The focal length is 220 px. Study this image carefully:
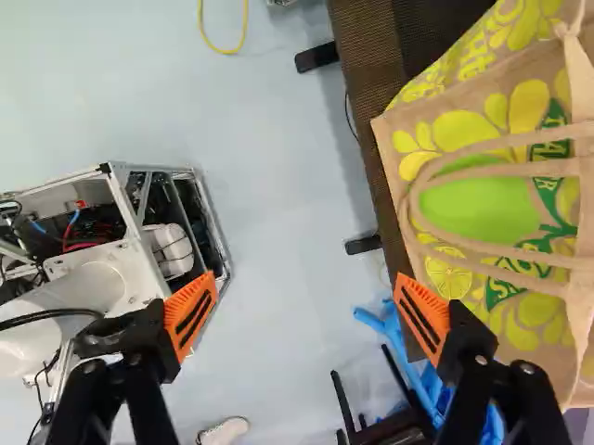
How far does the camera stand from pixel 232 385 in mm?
1267

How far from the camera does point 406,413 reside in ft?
3.267

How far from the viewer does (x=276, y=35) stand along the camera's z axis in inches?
36.39

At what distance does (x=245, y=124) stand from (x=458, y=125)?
0.897m

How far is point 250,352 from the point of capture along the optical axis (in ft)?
4.040

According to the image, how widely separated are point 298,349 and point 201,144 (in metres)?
1.179

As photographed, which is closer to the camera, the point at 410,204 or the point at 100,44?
the point at 410,204

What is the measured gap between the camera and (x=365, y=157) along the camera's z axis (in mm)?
448

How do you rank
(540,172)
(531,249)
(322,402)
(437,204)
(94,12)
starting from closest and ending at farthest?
(540,172)
(531,249)
(437,204)
(94,12)
(322,402)

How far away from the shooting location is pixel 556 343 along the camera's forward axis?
25.7cm

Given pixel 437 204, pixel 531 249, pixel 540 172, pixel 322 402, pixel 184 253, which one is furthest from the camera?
pixel 322 402

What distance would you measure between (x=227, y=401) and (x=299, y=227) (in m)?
1.127

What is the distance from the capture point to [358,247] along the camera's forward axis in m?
1.110

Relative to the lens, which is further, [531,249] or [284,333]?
[284,333]

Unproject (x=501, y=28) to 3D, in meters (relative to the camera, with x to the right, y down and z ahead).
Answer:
(0.225, -0.236, 0.242)

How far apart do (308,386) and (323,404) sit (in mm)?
175

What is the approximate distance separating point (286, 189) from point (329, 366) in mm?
1045

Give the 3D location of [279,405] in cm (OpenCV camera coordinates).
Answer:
(-16.4, 105.3, 132.1)

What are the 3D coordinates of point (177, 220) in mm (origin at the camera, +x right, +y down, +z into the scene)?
(-405, -36, 689)

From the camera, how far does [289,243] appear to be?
44.06 inches

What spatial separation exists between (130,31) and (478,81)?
1286 mm

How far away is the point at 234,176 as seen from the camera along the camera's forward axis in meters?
1.035
